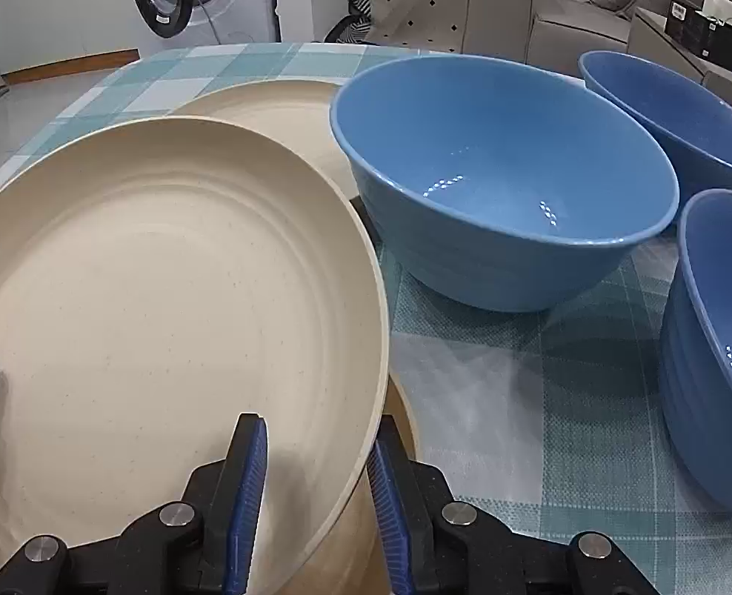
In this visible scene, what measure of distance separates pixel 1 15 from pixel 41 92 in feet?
1.978

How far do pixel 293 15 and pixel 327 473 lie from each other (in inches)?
65.98

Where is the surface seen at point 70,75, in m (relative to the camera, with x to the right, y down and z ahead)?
(-1.470, -1.176, 1.767)

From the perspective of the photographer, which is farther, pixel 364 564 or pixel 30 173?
pixel 30 173

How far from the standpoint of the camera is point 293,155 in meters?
0.161

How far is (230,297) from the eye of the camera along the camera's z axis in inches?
6.32

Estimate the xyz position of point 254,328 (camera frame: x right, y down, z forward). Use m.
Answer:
(-0.039, 0.011, 0.154)

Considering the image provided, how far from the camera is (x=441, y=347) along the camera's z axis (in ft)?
0.718

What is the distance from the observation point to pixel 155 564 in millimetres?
58

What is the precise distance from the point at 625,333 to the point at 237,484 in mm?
224

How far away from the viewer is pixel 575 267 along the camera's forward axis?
0.156 meters

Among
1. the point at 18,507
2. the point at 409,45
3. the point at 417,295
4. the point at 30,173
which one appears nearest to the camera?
the point at 18,507

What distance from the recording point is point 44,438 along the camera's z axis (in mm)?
130

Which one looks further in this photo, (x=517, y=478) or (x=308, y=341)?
(x=517, y=478)

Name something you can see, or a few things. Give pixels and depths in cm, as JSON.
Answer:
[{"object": "large cream plate", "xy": [152, 316], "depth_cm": 15.6}]

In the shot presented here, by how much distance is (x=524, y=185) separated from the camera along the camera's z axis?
0.860 feet

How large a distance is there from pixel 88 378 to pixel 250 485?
9.4cm

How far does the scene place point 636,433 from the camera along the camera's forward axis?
0.187m
